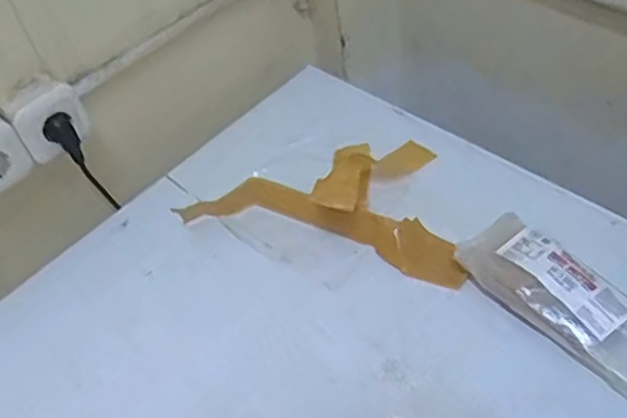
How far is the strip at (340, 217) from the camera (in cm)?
78.2
